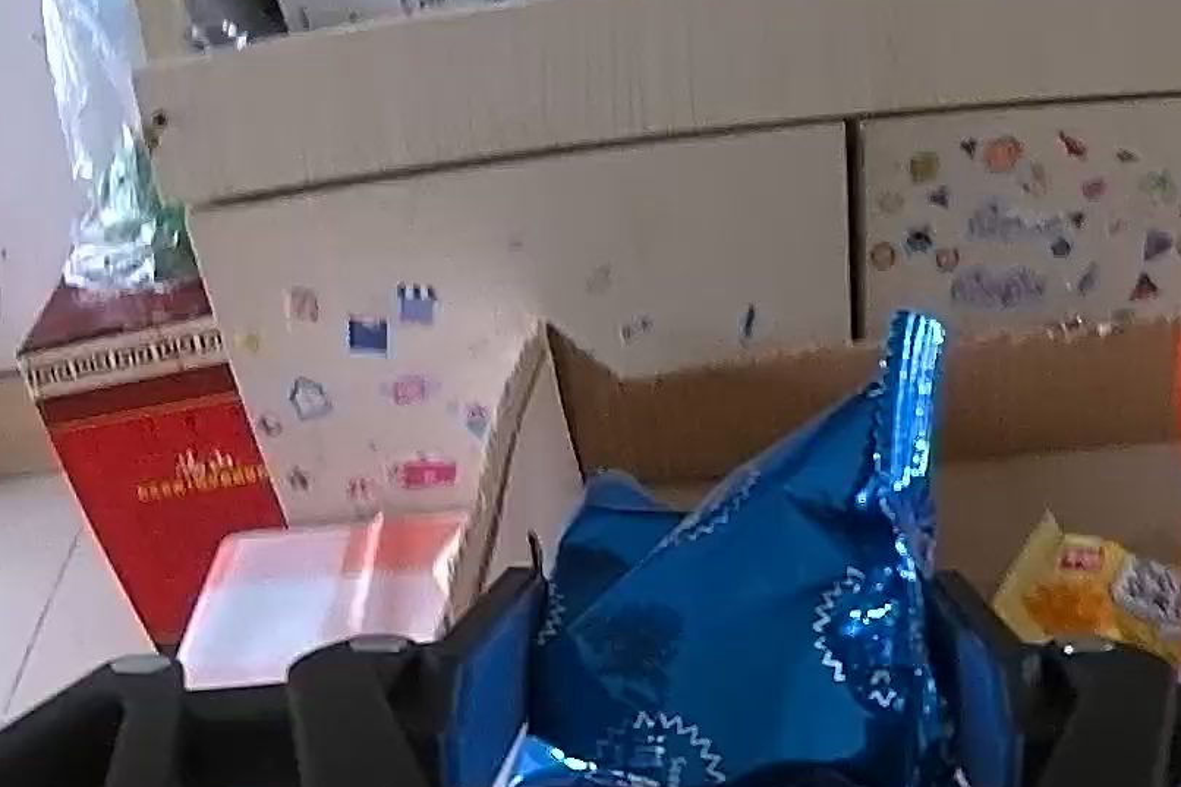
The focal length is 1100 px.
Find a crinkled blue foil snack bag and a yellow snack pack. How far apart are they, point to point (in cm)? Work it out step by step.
Crinkled blue foil snack bag: at (750, 642), depth ≈ 13.1 cm
Yellow snack pack: at (1087, 591), depth ≈ 34.6 cm
Offset across the image ≈ 12.4 cm
Depth offset = 34.6 - 13.1 = 21.5 cm
Straight-line distance = sqrt(offset across the image^2 + depth offset^2) = sqrt(12.4^2 + 21.5^2) = 24.8 cm
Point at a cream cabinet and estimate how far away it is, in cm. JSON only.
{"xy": [780, 71], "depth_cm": 40.0}
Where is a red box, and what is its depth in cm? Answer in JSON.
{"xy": [164, 437], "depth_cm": 62.9}
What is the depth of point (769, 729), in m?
0.122
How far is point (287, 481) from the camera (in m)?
0.457
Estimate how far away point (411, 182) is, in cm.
39.9
